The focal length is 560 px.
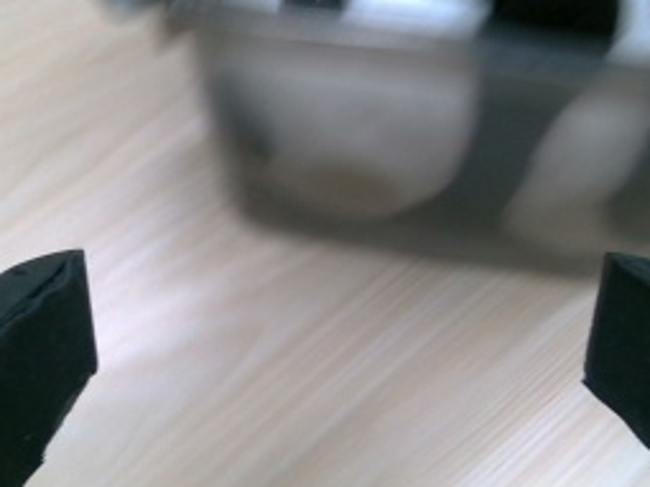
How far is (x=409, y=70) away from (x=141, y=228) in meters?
0.146

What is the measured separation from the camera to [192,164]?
265 millimetres

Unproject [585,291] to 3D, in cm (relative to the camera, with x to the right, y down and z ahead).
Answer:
(11.4, 2.1, 25.0)

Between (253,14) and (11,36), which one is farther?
(11,36)

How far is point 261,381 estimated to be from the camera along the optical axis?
0.216 meters

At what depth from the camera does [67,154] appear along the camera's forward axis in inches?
10.28

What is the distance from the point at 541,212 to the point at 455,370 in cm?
7.1

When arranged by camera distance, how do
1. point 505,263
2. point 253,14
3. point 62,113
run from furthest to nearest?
point 62,113 → point 505,263 → point 253,14

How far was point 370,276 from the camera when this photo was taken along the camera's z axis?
244mm

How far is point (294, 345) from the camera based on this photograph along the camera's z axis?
8.85 inches

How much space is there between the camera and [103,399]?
8.13 inches

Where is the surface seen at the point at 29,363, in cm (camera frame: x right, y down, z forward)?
(-4.1, 1.7, 7.4)

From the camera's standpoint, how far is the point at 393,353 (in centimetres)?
22.8

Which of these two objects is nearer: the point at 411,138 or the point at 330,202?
the point at 411,138

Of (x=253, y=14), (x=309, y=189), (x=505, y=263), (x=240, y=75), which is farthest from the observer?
(x=505, y=263)

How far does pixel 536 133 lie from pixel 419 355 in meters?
0.101

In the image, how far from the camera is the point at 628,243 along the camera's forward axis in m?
0.219

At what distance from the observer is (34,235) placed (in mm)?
238

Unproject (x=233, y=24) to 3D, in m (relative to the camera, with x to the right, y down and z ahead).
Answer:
(-0.024, -0.057, 0.144)

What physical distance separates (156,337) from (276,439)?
63 millimetres

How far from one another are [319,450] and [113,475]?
0.076 meters

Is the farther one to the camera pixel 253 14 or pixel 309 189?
pixel 309 189

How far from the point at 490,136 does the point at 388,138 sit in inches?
1.22
